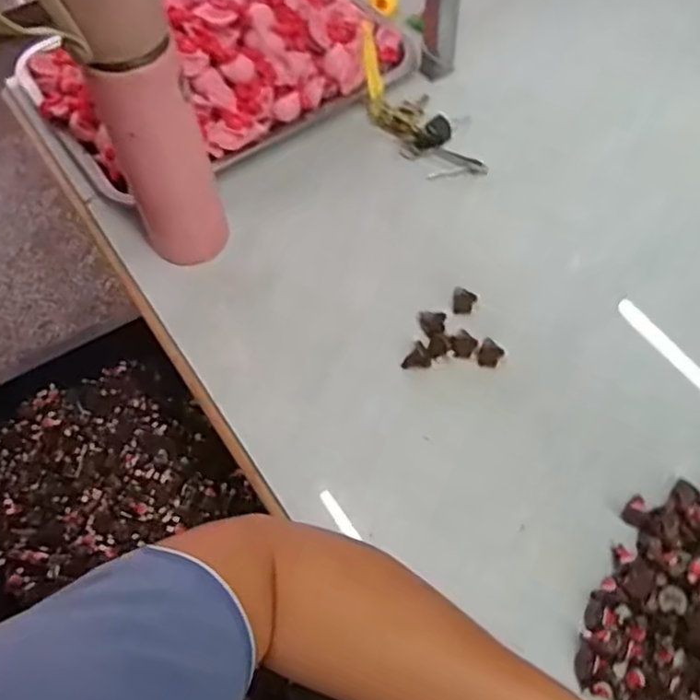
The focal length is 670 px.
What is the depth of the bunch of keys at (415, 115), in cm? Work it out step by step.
Edge pixels: (362, 23), (483, 176)
Physical size ≈ 19.2 cm
Apparent size = sqrt((483 - 362)^2 + (176 - 23)^2) = 195 px
Distance = focal length * physical size / apparent size = 670 * 19.2 / 195 = 66.0 cm
